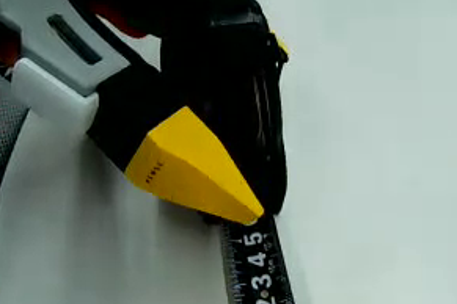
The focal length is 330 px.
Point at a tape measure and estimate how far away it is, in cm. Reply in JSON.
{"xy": [263, 303], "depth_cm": 11.2}
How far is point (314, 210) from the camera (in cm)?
16.3
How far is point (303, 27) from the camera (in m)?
0.271
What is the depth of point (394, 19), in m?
0.271
